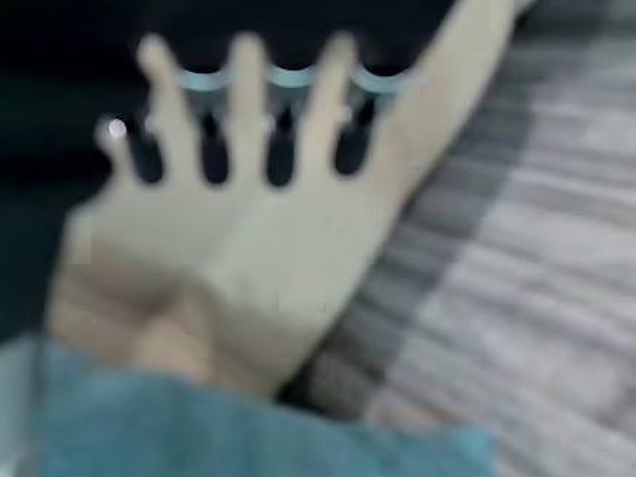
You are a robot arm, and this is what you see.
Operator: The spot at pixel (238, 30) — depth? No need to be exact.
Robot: 7 cm
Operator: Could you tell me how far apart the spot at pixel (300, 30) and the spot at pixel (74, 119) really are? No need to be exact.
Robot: 4 cm
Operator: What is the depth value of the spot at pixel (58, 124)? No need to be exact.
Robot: 6 cm
